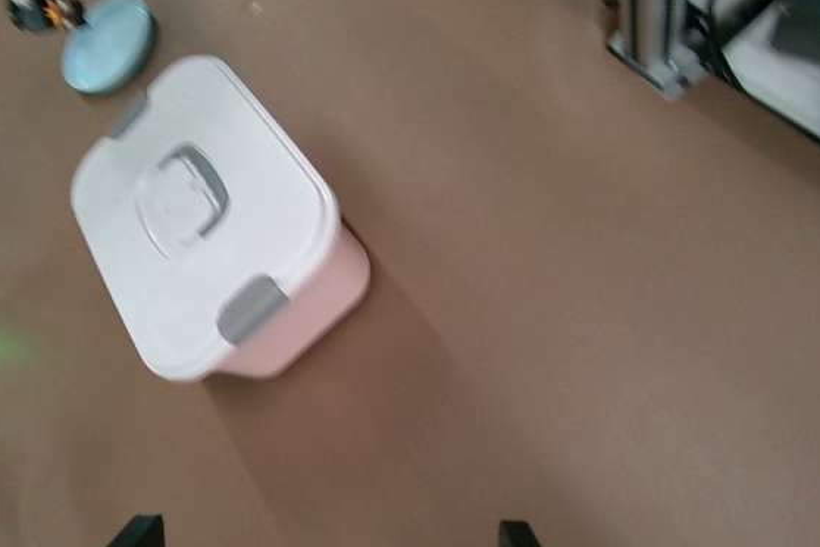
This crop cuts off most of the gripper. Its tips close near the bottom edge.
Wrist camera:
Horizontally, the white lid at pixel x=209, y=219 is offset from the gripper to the left.
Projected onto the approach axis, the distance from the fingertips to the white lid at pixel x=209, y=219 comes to 38.9 centimetres.
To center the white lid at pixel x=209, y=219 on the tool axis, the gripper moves 14.1 centimetres left and 11.6 centimetres up.
